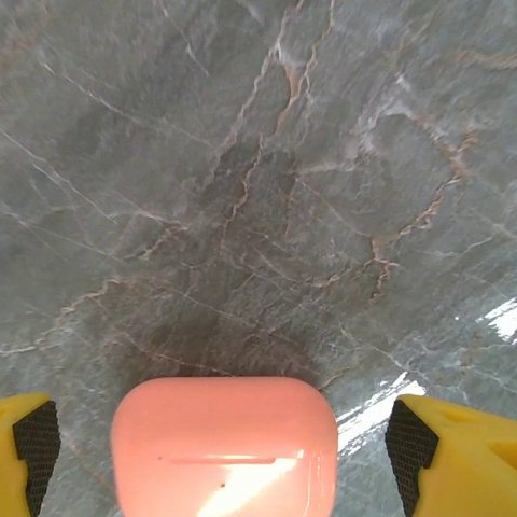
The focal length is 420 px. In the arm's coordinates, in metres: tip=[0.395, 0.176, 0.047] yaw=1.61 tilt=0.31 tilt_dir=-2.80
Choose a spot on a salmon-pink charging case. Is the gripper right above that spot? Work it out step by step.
Salmon-pink charging case: at (212, 446)
Going straight down, the gripper lands at: (227, 385)
Error right in the image ≈ -0.004 m
Error up in the image ≈ -0.014 m
Image right, in the arm's axes = (cos(yaw), sin(yaw)) = (cos(1.61), sin(1.61)) = (-0.039, 0.999)
Image up, in the arm's axes = (-sin(yaw), cos(yaw)) = (-0.999, -0.039)
Move = error right · image right + error up · image up = -0.004 · (-0.039, 0.999) + (-0.014) · (-0.999, -0.039) = (0.014, -0.003) m
Goal = tip + move = (0.395, 0.176) + (0.014, -0.003) = (0.409, 0.173) m
Length of the move = √(0.014² + (-0.003)²) = 0.014 m
Lined up (within 0.02 m)? 0.014 < 0.02, so yes
